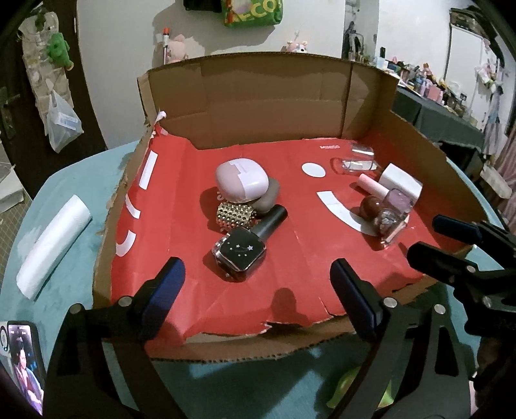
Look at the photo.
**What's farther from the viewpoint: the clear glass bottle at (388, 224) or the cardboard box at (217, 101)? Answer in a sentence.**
It would be the cardboard box.

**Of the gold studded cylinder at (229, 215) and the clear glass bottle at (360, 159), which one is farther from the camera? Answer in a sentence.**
The clear glass bottle is further.

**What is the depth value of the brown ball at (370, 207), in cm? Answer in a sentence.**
I'd estimate 17.8 centimeters.

